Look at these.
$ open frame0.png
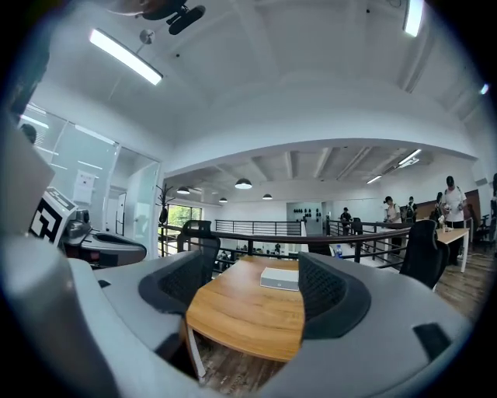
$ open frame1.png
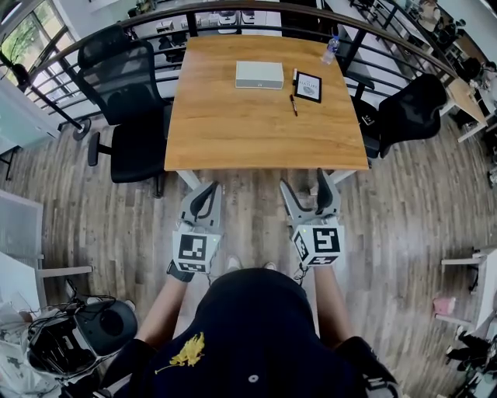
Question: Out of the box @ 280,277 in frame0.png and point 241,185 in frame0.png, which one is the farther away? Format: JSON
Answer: {"value": "point 241,185 in frame0.png"}

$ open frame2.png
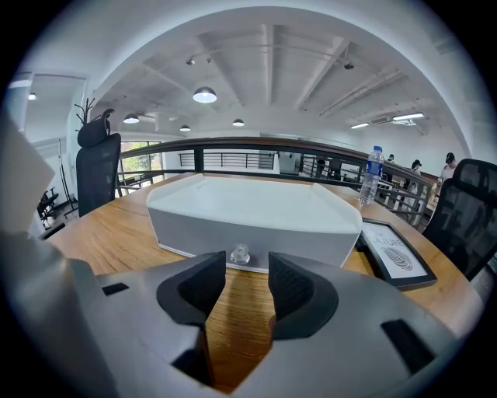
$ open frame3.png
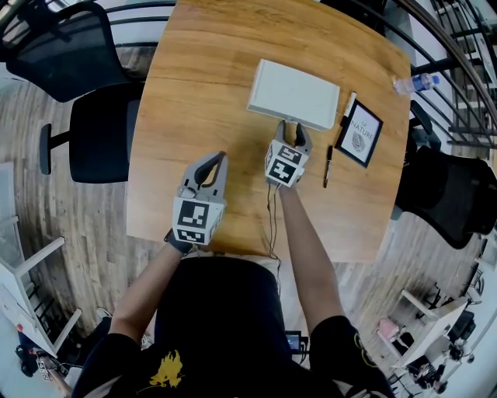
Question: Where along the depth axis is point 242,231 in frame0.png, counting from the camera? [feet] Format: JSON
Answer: {"value_ft": 23}

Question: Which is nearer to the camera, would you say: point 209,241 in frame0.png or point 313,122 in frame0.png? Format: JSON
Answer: {"value": "point 209,241 in frame0.png"}

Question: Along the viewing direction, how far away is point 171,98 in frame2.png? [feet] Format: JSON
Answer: {"value_ft": 11}

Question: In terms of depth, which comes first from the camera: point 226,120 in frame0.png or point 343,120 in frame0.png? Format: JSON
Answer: {"value": "point 343,120 in frame0.png"}

